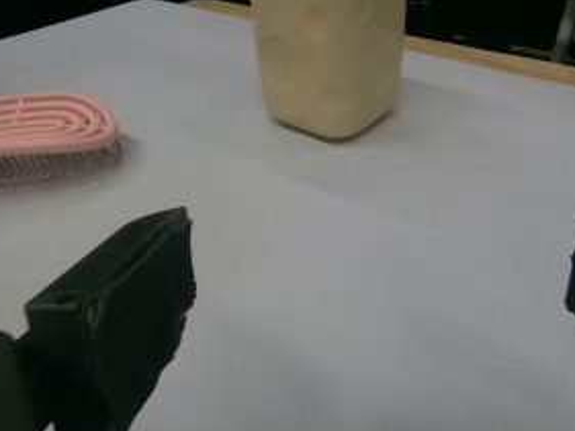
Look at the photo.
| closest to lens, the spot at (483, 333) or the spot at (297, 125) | The spot at (483, 333). |
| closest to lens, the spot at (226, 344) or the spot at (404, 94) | The spot at (226, 344). |
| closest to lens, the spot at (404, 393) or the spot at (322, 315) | The spot at (404, 393). |
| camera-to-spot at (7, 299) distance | 23 cm. |
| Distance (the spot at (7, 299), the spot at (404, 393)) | 19 cm. |
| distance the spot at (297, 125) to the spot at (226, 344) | 18 cm. |
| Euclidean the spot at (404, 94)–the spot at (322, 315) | 23 cm. |
